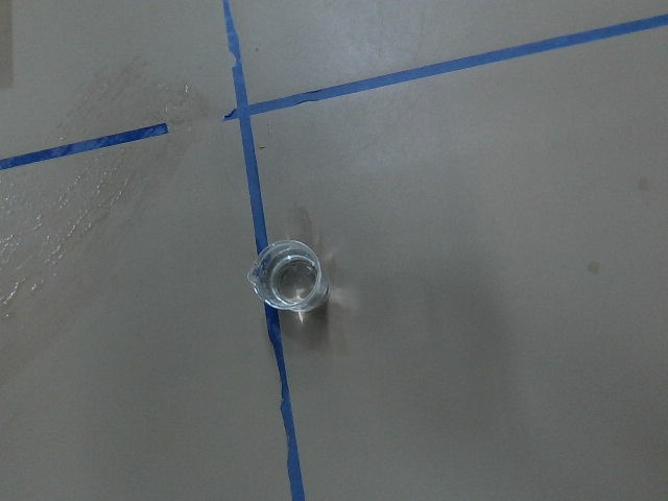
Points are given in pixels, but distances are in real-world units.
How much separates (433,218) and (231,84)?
8.59 inches

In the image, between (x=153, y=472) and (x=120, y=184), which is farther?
(x=120, y=184)

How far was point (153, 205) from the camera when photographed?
0.423 m

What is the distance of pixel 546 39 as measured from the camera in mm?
413

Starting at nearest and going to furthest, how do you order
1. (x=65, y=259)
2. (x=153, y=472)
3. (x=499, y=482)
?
(x=499, y=482), (x=153, y=472), (x=65, y=259)

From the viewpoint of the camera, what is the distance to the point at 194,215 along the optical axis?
1.369 feet

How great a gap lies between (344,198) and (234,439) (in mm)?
213

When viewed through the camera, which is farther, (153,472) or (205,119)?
(205,119)

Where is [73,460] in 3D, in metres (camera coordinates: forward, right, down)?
(0.390, -0.212, 0.172)

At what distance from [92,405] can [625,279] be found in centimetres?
43.8

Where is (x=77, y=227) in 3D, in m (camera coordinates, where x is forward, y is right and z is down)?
(0.427, -0.228, -0.019)

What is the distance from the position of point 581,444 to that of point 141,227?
1.286ft

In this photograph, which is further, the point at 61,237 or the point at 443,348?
the point at 61,237

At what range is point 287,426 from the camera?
1.240ft

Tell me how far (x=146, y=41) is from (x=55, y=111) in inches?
4.22

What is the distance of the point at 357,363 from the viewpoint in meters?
0.381

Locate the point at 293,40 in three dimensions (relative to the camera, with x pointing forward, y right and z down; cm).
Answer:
(43.7, -3.8, -18.9)

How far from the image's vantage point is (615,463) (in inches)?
13.76

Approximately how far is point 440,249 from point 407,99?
0.134 metres

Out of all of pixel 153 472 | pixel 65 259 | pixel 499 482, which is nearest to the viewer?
pixel 499 482

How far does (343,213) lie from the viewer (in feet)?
1.326

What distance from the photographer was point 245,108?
0.430m

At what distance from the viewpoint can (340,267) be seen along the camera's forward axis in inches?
15.61
